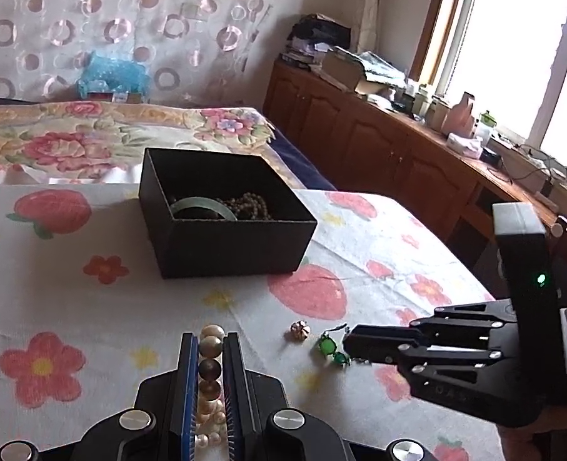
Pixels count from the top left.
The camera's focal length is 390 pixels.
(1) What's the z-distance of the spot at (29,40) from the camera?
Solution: 1.47 m.
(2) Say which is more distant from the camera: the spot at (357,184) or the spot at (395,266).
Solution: The spot at (357,184).
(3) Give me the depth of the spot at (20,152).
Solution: 0.89 m.
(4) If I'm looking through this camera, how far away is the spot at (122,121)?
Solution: 1.23 m.
